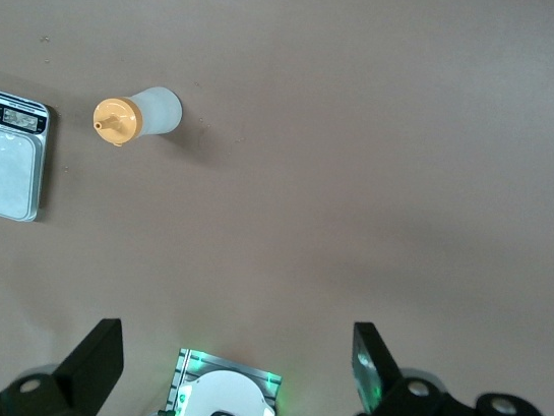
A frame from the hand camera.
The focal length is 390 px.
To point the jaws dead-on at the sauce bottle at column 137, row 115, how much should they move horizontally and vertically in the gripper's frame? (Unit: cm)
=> 13.6 left / 10.8 up
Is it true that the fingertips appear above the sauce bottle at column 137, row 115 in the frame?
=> no
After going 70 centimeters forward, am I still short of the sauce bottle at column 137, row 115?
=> no
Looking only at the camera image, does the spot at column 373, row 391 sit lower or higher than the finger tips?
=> lower
